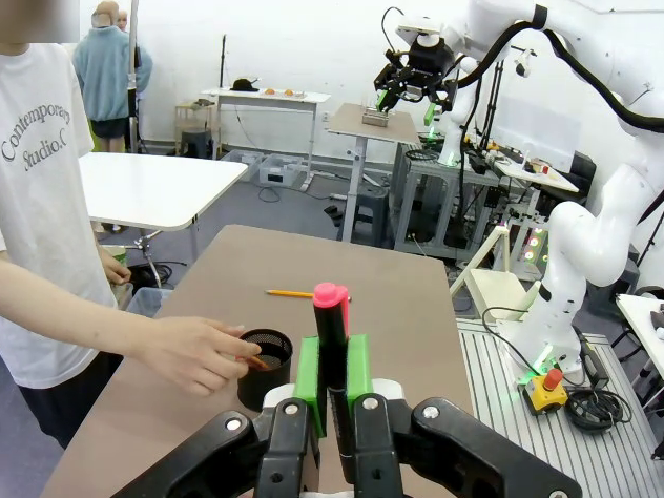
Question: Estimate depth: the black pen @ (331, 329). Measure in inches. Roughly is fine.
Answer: Roughly 5 inches.

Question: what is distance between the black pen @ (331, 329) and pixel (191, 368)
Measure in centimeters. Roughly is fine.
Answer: Roughly 35 centimeters.

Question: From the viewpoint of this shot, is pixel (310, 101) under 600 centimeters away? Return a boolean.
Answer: True

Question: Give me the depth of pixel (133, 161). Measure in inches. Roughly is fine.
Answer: Roughly 56 inches.

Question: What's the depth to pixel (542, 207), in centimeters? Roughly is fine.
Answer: Roughly 299 centimeters.

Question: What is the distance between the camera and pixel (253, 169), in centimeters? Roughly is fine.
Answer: Roughly 380 centimeters.

